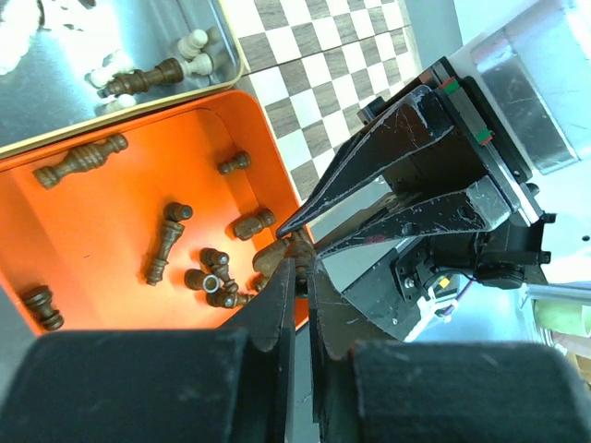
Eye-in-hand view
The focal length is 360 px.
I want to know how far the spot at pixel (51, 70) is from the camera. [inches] 8.9 inches
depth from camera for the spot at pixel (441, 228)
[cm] 17.1 centimetres
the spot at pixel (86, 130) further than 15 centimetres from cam yes
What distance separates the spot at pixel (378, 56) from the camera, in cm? 40.7 centimetres
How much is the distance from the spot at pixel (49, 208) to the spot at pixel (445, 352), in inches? 10.2 inches
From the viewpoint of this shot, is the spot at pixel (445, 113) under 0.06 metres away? no
